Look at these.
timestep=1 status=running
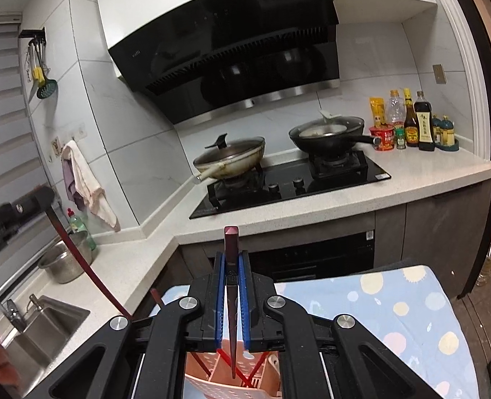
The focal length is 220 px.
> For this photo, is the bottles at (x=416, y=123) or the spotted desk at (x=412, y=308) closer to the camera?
spotted desk
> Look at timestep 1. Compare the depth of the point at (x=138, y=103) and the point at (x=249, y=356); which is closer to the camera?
point at (x=249, y=356)
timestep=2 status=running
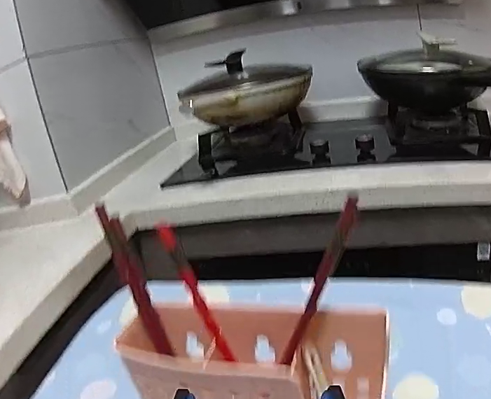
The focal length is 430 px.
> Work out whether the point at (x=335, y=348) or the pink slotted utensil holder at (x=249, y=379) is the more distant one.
point at (x=335, y=348)
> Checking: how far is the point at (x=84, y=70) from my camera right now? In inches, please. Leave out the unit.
37.5
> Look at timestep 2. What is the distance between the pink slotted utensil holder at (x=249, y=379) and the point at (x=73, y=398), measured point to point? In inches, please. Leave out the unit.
11.9
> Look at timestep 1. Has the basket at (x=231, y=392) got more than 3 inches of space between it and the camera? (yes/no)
yes
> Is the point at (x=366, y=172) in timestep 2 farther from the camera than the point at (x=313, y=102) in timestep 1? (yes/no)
no
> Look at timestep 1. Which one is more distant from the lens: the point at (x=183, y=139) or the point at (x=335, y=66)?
point at (x=183, y=139)
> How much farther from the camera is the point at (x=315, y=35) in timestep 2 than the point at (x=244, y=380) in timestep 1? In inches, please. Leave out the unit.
37.5
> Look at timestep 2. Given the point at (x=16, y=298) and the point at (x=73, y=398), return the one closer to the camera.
point at (x=73, y=398)
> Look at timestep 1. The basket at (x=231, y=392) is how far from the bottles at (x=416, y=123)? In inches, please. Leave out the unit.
44.9
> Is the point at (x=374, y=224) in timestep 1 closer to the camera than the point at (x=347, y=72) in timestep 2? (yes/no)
yes
